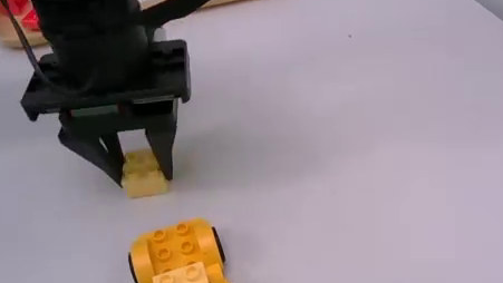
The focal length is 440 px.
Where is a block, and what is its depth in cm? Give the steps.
Location: (143, 177)
Edges: (139, 150), (147, 195)
Size in pixels = sqrt((147 - 139)^2 + (195 - 150)^2) = 46 px
Actual size ≈ 3.7 cm
Distance from the camera = focal length * actual size / size in pixels = 440 * 3.7 / 46 = 35.4 cm
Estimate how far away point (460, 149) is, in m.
0.379
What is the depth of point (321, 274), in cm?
30.6
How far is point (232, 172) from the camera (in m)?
0.367
